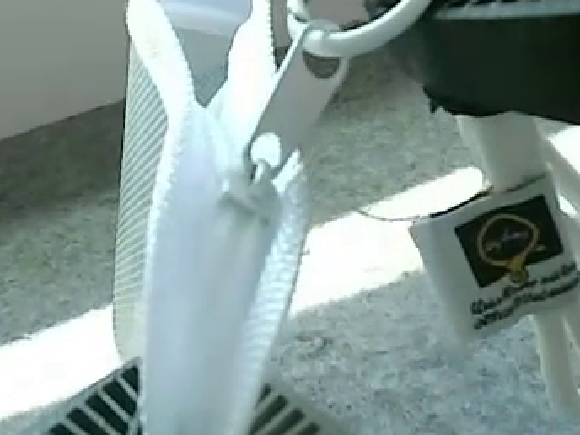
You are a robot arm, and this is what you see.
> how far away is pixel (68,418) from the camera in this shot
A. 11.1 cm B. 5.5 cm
A. 11.1 cm
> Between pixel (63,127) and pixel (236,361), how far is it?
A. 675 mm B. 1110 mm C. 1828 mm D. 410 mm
D. 410 mm
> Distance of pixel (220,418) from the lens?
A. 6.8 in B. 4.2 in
B. 4.2 in
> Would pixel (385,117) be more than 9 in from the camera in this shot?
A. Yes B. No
A. Yes
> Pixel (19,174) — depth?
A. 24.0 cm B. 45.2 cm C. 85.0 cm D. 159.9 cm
B. 45.2 cm
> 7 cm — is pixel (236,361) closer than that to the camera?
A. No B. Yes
A. No
